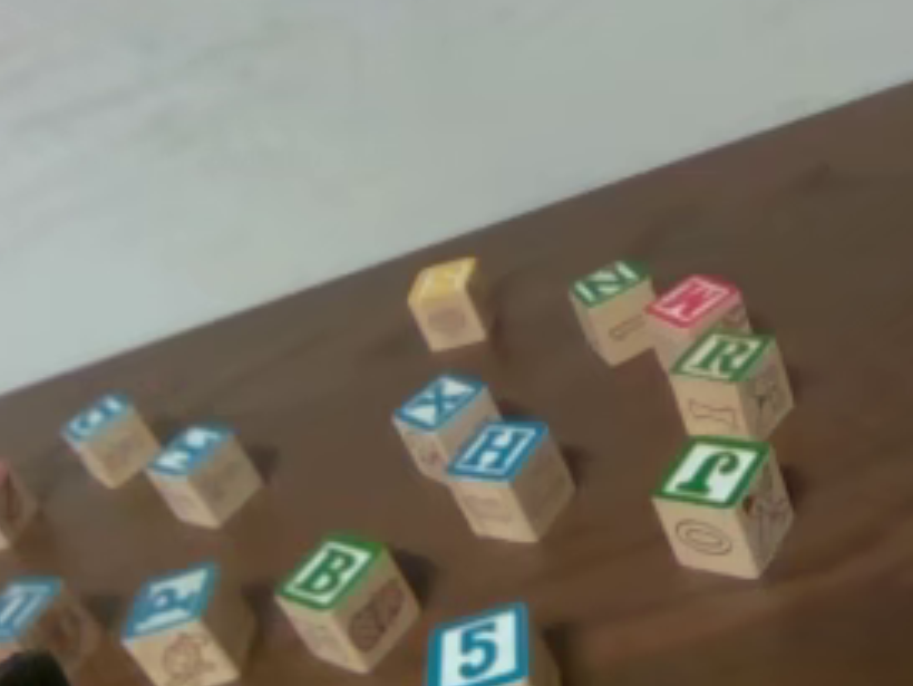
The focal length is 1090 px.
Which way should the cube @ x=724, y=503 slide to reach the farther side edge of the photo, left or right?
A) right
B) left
B) left
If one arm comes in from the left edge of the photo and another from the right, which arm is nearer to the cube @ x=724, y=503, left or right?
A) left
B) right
B) right
